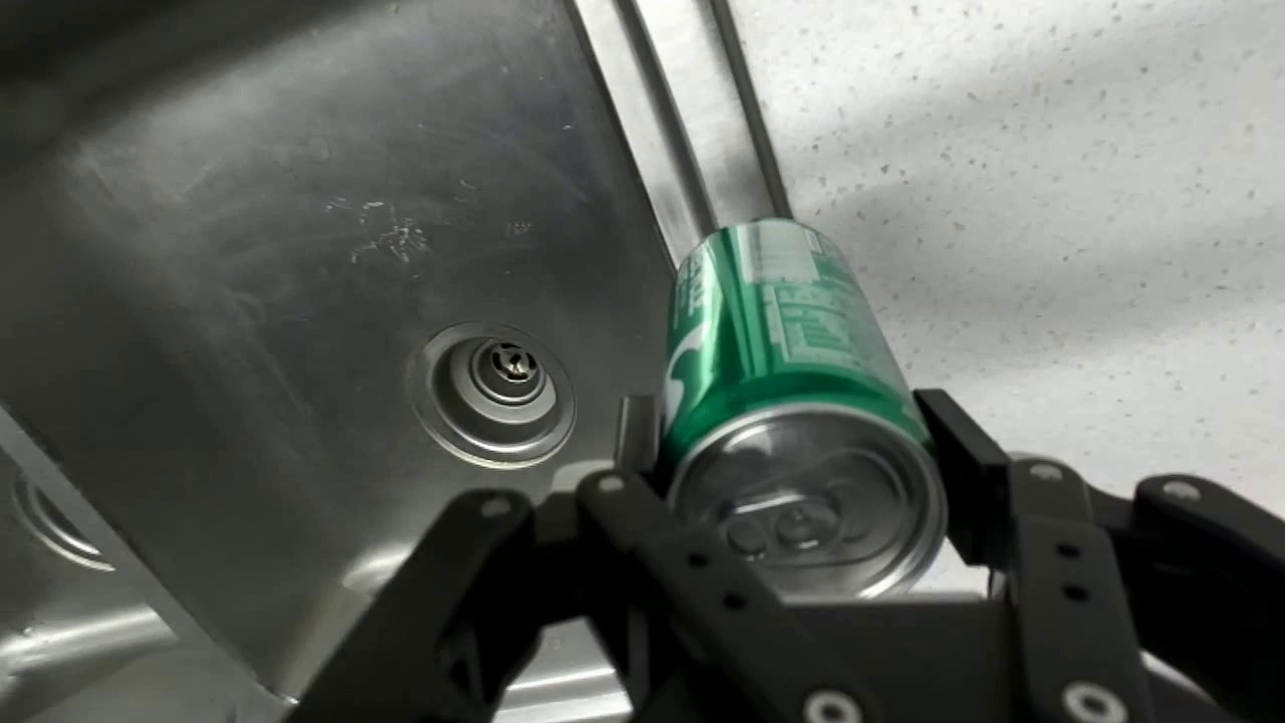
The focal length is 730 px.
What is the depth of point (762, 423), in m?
0.133
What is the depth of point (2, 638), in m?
0.686
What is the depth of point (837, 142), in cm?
27.1
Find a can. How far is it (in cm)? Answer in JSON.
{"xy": [796, 443], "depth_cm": 13.5}
